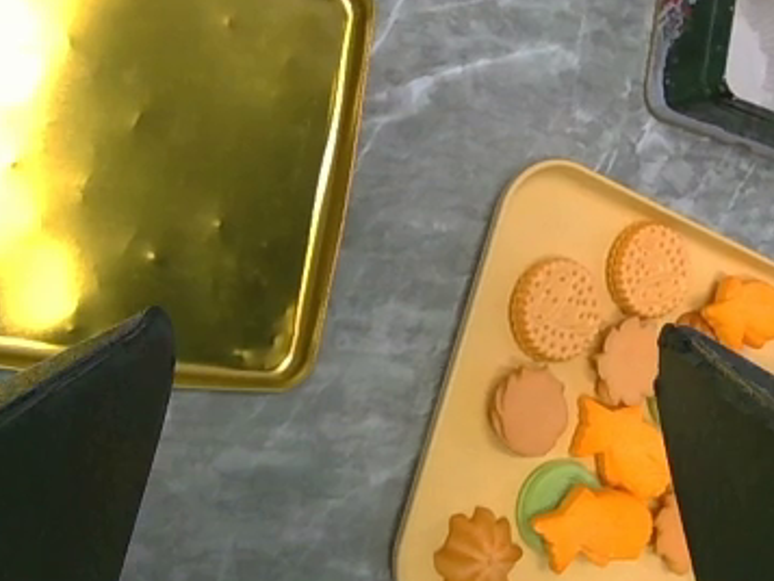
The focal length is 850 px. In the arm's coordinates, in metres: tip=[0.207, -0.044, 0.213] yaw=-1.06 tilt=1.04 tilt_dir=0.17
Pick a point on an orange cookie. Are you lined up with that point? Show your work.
Orange cookie: at (558, 308)
Where the gripper would land, going straight down: (172, 309)
Gap right in the picture ≈ 0.172 m
Gap up in the picture ≈ 0.001 m
Picture right, in the arm's axes = (cos(yaw), sin(yaw)) = (cos(-1.06), sin(-1.06)) = (0.489, -0.872)
Picture up, in the arm's axes = (-sin(yaw), cos(yaw)) = (0.872, 0.489)
Move = gap right × picture right + gap up × picture up = 0.172 × (0.489, -0.872) + 0.001 × (0.872, 0.489) = (0.085, -0.149) m
Target = tip + move = (0.207, -0.044) + (0.085, -0.149) = (0.292, -0.193) m
Length of the move = √(0.085² + (-0.149)²) = 0.172 m
Lined up (within 0.02 m)? 0.172 ≥ 0.02, so no
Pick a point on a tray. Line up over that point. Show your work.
Tray: at (98, 100)
Where the gripper would land, going straight down: (172, 309)
Gap right in the picture ≈ -0.029 m
Gap up in the picture ≈ 0.078 m
Picture right, in the arm's axes = (cos(yaw), sin(yaw)) = (cos(-1.06), sin(-1.06)) = (0.489, -0.872)
Picture up, in the arm's axes = (-sin(yaw), cos(yaw)) = (0.872, 0.489)
Move = gap right × picture right + gap up × picture up = -0.029 × (0.489, -0.872) + 0.078 × (0.872, 0.489) = (0.054, 0.063) m
Target = tip + move = (0.207, -0.044) + (0.054, 0.063) = (0.261, 0.019) m
Length of the move = √(0.054² + 0.063²) = 0.083 m
Lined up already (within 0.02 m)? 0.083 ≥ 0.02, so no
